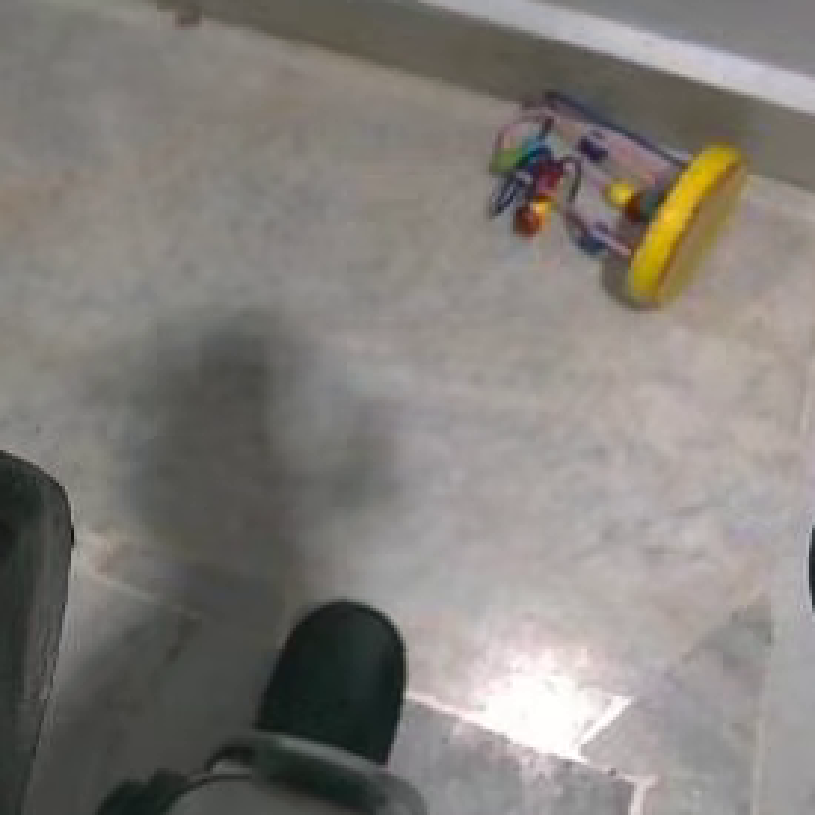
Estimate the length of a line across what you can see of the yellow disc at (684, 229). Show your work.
Actual size: about 8.2 cm
Opposite edges: (642, 303), (732, 149)
Apparent size = sqrt((732 - 642)^2 + (303 - 149)^2) = 178 px
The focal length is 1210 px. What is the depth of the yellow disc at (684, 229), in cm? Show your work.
Depth = focal length * actual size / apparent size = 1210 * 8.2 / 178 = 55.7 cm
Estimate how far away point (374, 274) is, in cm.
65.5
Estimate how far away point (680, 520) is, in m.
0.629
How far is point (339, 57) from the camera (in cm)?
67.3
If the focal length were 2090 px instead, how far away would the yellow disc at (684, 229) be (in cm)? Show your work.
Depth = focal length * actual size / apparent size = 2090 * 8.2 / 178 = 96.3 cm
